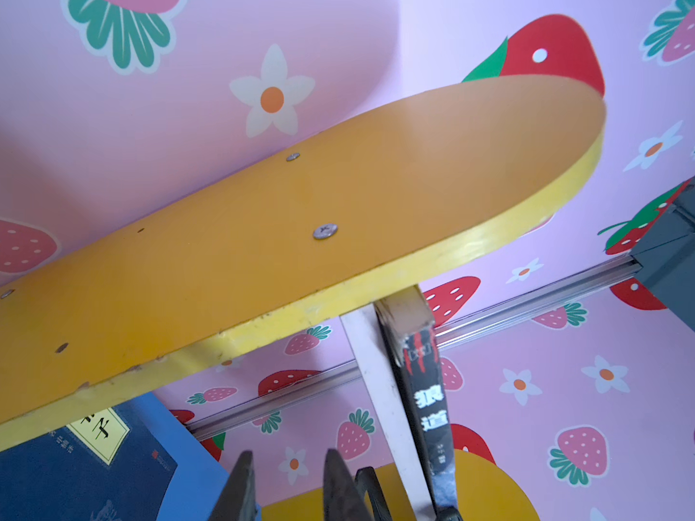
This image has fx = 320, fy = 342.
i need the depth for the point at (346, 259)

116 millimetres

Tell me the distance between the point at (71, 90) and the point at (346, 259).

224 millimetres

Which one is deeper in the image, the point at (17, 175) or the point at (656, 117)?

the point at (656, 117)

For this image, determine the depth of the point at (260, 129).

265 millimetres

How far is the point at (26, 353) from where the picture was taken?

138 millimetres

Which is the more distant of the point at (71, 90) and the point at (240, 273)?

the point at (71, 90)

